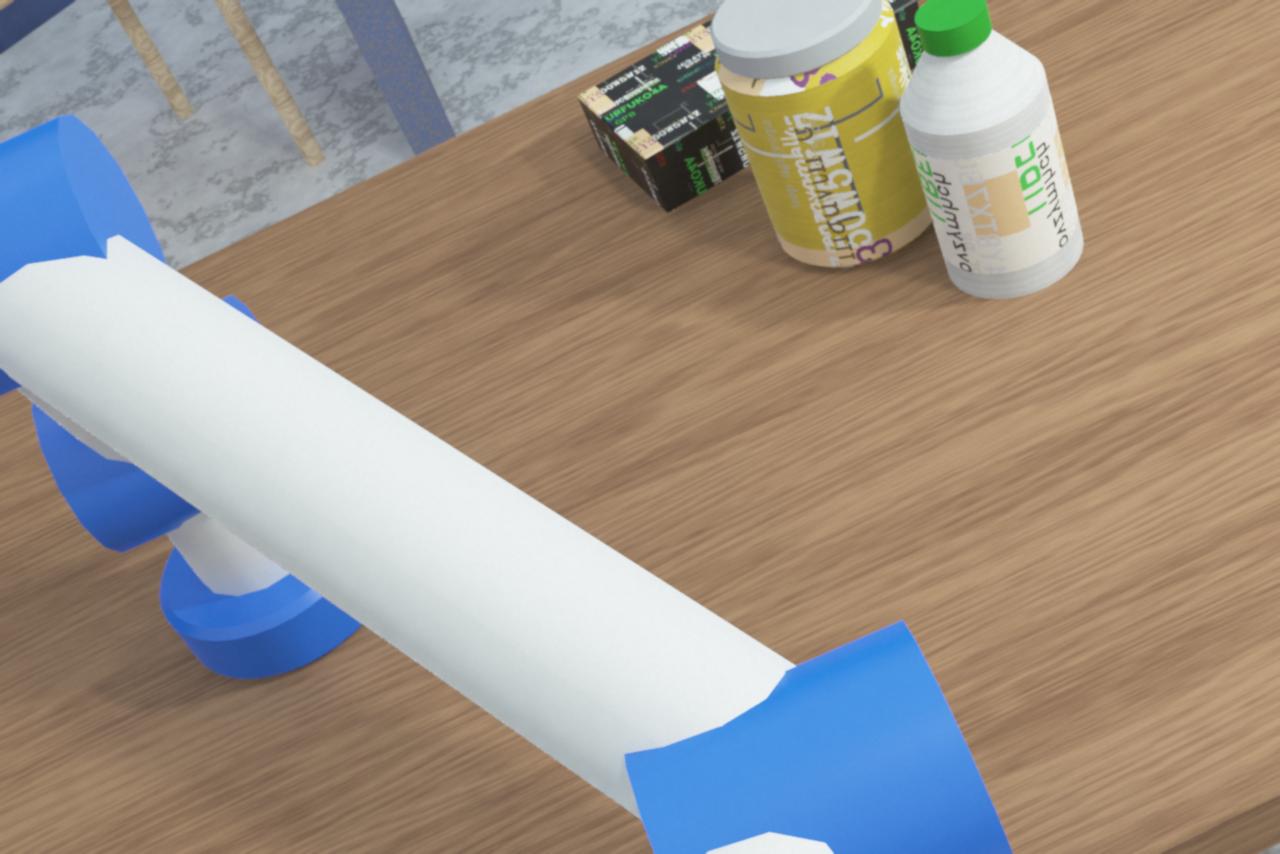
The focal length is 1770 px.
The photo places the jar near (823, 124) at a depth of 80 cm.
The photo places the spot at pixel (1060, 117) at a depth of 89 cm.
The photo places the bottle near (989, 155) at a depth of 75 cm.
